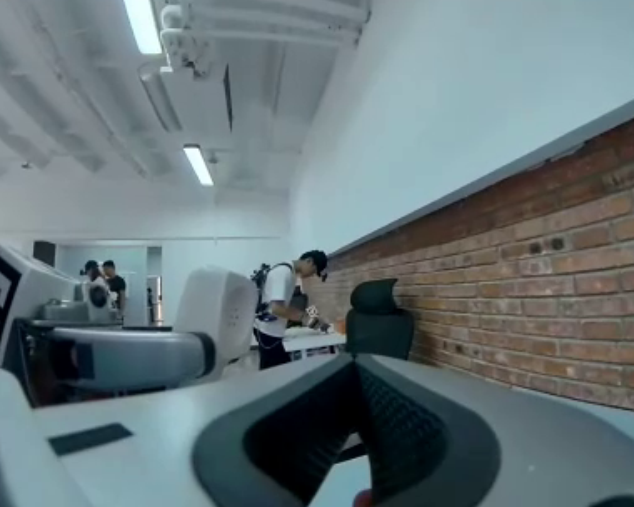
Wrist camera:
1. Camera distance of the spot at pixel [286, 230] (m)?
4.863 metres
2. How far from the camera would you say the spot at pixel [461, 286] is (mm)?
885 millimetres
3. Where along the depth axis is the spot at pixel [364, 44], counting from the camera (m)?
1.317 metres
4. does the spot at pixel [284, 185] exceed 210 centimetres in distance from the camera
Yes
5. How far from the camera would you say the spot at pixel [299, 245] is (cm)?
388.2 centimetres
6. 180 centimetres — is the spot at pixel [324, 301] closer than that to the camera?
No
